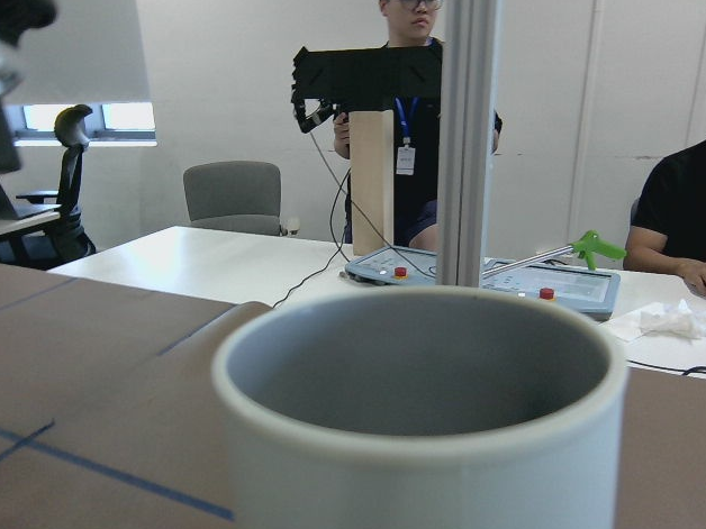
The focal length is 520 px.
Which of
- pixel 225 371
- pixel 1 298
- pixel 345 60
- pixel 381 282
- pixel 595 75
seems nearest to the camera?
pixel 225 371

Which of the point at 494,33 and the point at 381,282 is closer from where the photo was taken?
the point at 494,33

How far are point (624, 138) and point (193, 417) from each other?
226.5 cm

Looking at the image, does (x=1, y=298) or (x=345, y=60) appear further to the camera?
(x=345, y=60)

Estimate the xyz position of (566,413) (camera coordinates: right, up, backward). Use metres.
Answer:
(0.033, -0.024, -0.082)

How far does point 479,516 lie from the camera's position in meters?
0.07

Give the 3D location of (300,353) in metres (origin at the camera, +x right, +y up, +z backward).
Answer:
(-0.013, -0.023, -0.133)

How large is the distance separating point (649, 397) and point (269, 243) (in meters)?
1.20

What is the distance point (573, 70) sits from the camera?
88.57 inches

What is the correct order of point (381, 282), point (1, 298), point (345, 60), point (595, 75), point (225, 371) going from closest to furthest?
point (225, 371) < point (1, 298) < point (381, 282) < point (345, 60) < point (595, 75)

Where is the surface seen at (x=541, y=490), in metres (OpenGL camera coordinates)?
(0.027, -0.032, -0.073)

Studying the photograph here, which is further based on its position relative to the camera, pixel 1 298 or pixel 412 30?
pixel 412 30

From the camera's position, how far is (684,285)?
1.18m

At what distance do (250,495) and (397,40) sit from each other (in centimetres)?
173.9

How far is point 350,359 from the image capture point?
0.455 ft

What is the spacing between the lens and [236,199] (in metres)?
2.39

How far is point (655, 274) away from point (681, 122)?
1.27 metres

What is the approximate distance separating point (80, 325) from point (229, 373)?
868mm

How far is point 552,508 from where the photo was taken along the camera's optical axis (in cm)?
7.4

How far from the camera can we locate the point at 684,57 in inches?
82.34

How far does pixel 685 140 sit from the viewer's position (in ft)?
7.15

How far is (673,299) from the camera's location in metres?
1.11

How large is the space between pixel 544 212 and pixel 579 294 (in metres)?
1.48
